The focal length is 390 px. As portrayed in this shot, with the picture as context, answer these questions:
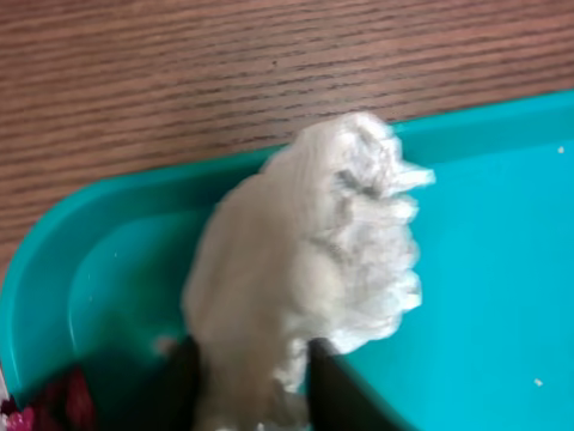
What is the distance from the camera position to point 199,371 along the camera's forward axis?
0.085m

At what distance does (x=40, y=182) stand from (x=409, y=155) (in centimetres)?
13.0

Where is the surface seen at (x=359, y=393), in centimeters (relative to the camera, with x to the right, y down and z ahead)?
(1.2, 3.0, 6.6)

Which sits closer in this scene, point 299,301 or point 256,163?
point 299,301

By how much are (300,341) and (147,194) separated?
0.072 meters

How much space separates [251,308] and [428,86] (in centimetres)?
10.0

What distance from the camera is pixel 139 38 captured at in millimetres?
132

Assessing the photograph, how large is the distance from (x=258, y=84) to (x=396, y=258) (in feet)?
0.247

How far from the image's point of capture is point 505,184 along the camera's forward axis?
14.0cm

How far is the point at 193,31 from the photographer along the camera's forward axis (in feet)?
0.435

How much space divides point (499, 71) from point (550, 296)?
80mm

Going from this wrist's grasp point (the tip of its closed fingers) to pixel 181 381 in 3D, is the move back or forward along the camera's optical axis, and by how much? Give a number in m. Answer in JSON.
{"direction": "back", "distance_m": 0.026}

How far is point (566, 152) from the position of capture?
0.459 feet

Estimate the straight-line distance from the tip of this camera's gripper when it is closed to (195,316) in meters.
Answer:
0.017

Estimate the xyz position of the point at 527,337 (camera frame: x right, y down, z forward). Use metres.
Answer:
(0.084, 0.043, 0.142)

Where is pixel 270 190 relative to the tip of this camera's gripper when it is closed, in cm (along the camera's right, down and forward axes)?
(0.5, -4.0, 0.4)

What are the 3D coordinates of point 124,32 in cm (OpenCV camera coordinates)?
(-5.7, -6.4, 13.2)

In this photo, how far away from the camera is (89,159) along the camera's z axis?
0.133 meters

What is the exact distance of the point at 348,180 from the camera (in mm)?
98

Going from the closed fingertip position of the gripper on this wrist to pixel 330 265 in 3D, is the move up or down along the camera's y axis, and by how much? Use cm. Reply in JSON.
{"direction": "up", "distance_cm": 2.3}

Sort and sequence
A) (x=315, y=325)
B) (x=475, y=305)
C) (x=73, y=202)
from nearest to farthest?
(x=315, y=325), (x=73, y=202), (x=475, y=305)

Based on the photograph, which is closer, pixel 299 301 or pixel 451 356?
pixel 299 301

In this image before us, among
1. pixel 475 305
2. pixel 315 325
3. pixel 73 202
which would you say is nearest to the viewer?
pixel 315 325

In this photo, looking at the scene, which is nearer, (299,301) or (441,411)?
(299,301)

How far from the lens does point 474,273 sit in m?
0.140

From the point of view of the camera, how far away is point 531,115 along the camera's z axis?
127 millimetres
